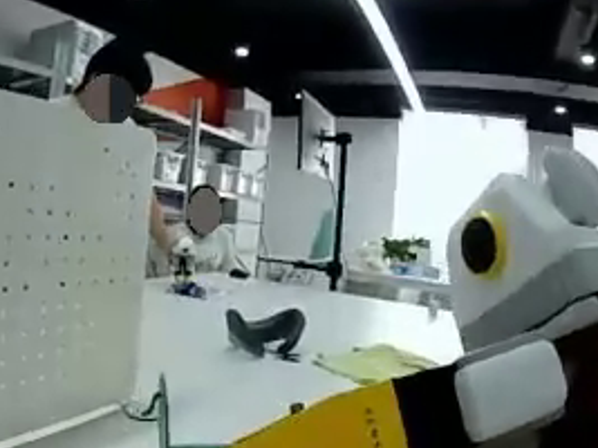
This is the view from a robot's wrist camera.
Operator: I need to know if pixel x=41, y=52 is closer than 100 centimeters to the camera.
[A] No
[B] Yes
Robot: A
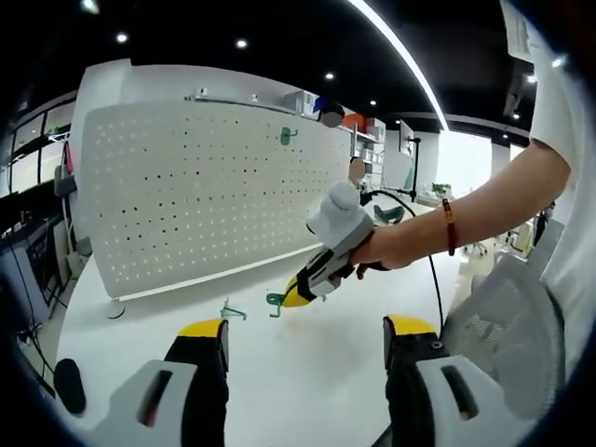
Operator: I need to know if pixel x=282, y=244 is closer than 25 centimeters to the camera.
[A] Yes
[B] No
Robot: B
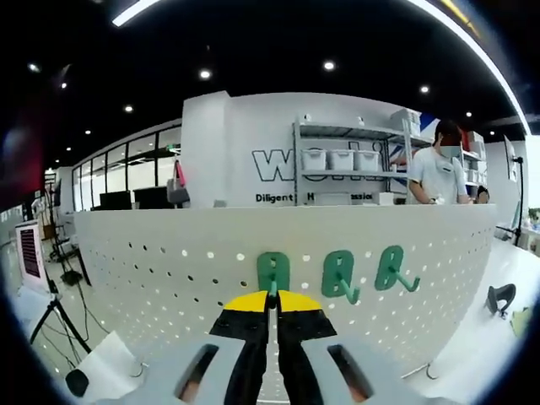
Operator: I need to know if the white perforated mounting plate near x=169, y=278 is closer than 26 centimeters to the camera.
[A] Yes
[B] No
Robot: A
